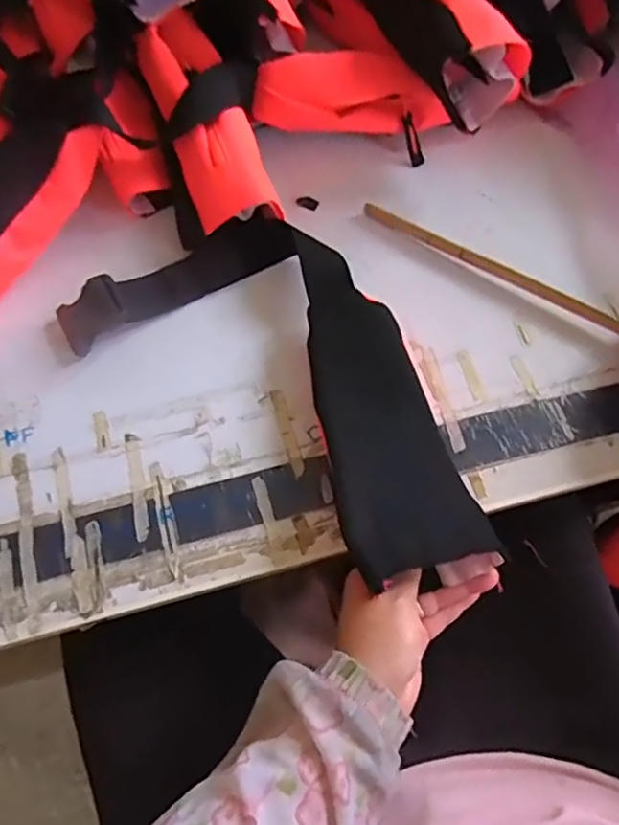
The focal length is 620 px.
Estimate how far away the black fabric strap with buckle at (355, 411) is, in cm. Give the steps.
Endpoints: (104, 274), (477, 571)
Real size ≈ 35.3 cm
Apparent size = sqrt((477 - 104)^2 + (571 - 274)^2) = 477 px
Distance from the camera = focal length * real size / apparent size = 620 * 35.3 / 477 = 45.9 cm
